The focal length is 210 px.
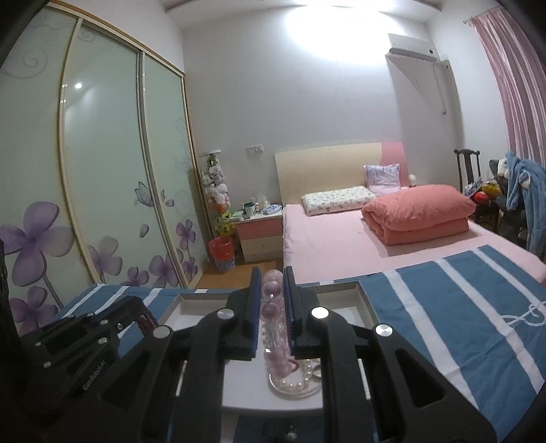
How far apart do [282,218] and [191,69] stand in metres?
2.094

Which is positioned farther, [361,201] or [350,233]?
[361,201]

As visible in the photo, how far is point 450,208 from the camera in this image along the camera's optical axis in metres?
0.889

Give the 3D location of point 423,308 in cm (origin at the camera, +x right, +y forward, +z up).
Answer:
(23.7, 24.5, -13.5)

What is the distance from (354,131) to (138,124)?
2070 mm

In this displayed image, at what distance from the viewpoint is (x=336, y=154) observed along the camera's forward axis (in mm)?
2029

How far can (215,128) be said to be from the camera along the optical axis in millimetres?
2089

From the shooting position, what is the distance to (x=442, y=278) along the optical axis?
11.40 inches

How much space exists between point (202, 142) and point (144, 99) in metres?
0.943

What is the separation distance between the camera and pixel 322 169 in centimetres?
207.6

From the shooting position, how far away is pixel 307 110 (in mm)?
1979

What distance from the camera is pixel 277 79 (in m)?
1.898

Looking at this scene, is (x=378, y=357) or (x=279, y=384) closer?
(x=378, y=357)

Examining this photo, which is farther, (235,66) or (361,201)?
(235,66)

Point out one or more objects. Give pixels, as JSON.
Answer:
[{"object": "pearl strand", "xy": [300, 377]}]

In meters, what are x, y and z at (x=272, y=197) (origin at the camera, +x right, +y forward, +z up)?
(0.000, 2.259, 0.273)

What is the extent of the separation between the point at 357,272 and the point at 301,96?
1.893m

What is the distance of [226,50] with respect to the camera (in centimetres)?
180.5
